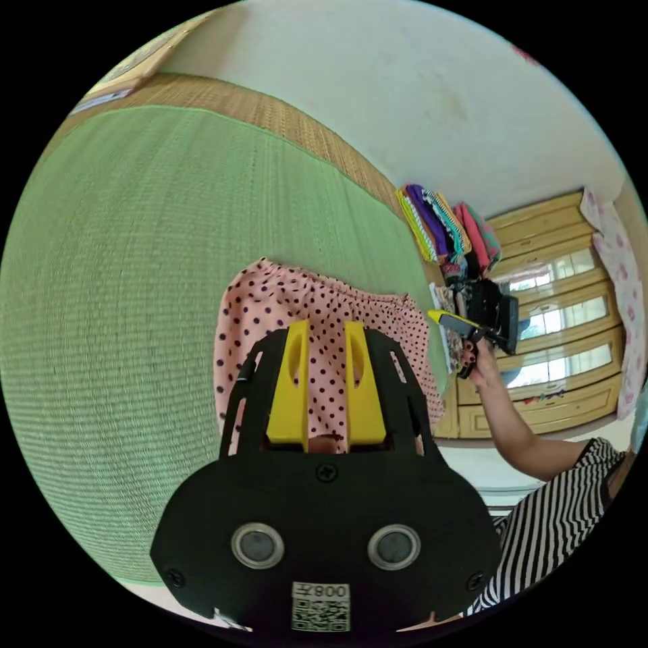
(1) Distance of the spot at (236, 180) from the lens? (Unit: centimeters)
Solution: Around 23.3 cm.
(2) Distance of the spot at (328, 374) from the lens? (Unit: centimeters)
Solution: Around 26.3 cm.
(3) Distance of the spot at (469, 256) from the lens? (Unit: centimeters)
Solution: Around 102.4 cm.
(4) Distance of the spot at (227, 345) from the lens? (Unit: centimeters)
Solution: Around 18.7 cm.
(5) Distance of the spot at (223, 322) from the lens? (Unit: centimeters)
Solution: Around 19.0 cm.
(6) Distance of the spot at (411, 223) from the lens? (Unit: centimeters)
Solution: Around 84.6 cm.
